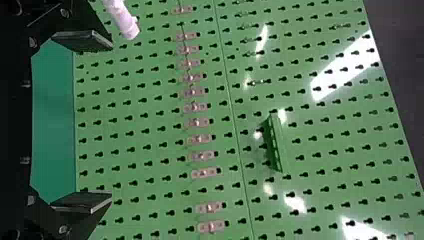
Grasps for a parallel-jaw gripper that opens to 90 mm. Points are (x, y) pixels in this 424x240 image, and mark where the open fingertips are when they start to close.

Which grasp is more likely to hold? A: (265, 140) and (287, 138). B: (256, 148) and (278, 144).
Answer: A

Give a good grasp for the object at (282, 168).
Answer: [[265, 142], [288, 138]]

